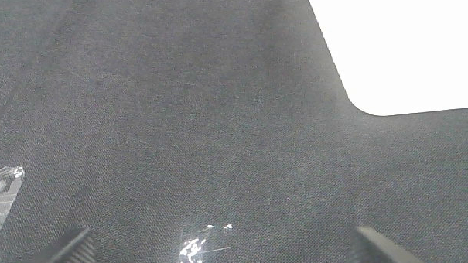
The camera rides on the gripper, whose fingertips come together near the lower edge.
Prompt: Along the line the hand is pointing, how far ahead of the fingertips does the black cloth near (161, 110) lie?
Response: 31.5 centimetres

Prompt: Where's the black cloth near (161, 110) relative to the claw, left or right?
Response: left

